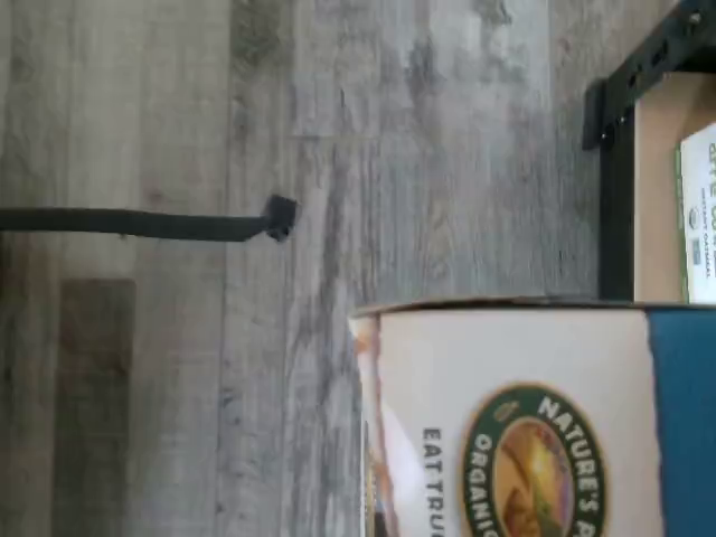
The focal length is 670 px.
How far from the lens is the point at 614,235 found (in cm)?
46.8

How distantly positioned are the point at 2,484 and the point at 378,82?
0.410m

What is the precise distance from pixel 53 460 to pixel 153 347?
0.109 metres

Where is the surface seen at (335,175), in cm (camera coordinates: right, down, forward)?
(-2.5, -8.1, 51.5)

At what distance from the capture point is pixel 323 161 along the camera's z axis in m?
0.516

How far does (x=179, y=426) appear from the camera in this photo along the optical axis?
499mm

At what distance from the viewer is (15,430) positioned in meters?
0.500

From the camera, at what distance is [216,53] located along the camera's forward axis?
20.72 inches

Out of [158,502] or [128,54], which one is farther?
[128,54]

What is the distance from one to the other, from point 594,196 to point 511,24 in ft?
0.487

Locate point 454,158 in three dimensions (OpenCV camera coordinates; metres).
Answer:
(0.067, -0.094, 0.516)

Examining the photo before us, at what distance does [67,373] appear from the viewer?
19.82 inches

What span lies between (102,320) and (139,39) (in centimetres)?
21.9

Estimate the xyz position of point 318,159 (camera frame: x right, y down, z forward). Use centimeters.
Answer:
(-3.8, -9.3, 51.6)

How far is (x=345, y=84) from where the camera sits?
1.712 feet

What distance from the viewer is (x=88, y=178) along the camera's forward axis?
51.8 centimetres

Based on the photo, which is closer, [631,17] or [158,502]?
[158,502]

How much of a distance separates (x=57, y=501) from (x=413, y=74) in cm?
41.4

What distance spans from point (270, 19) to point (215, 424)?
0.313 metres

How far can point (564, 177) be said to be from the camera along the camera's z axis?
0.515 meters

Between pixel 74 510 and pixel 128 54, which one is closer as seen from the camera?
pixel 74 510
